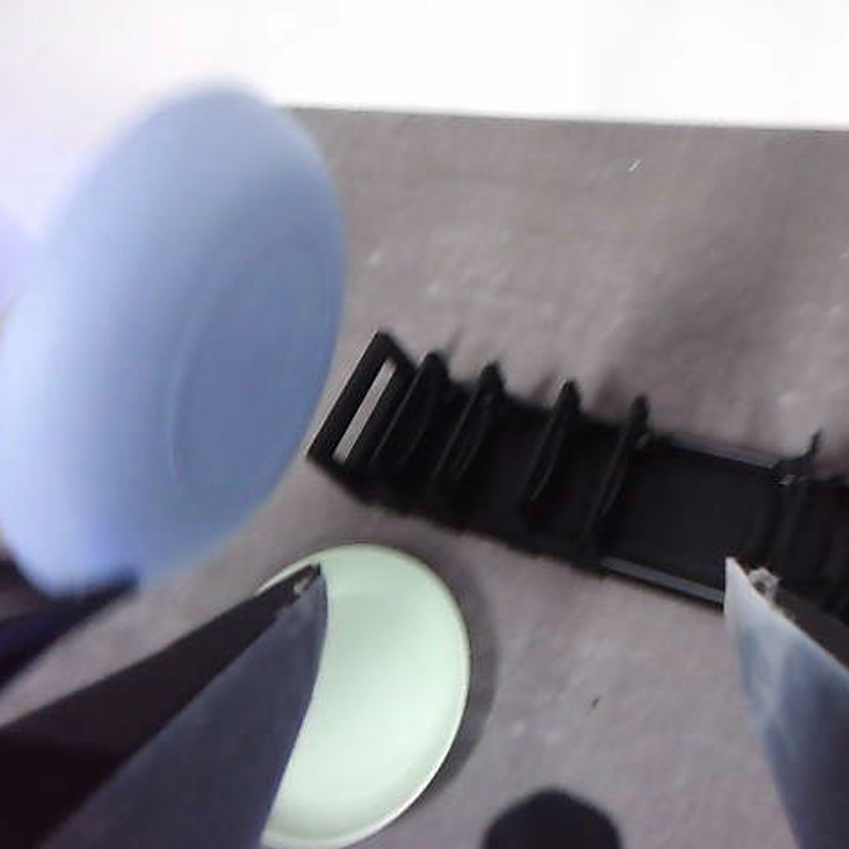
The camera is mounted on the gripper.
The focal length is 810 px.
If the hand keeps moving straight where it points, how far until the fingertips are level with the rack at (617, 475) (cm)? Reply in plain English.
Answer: In the gripper's forward direction, the gap from the tips to the rack measures 40.4 cm.
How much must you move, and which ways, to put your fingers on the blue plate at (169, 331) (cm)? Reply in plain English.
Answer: The move that takes the tool tip to the blue plate, in its own frame, is 12.5 cm left, 0.4 cm up and 15.3 cm forward.
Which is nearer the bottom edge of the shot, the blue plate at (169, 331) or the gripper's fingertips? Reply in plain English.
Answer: The gripper's fingertips are nearer the bottom of the shot than the blue plate at (169, 331).
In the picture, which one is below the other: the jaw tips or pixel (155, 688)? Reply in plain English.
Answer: In the picture, pixel (155, 688) is below the jaw tips.
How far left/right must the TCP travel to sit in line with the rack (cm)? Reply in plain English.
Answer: The off-center distance of the rack from the gripper centerline is 5.5 cm right.
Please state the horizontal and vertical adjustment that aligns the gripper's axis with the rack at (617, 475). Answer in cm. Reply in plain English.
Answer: To line the gripper up with the rack at (617, 475) in its own frame, it should move 5.5 cm right and 16.5 cm down.
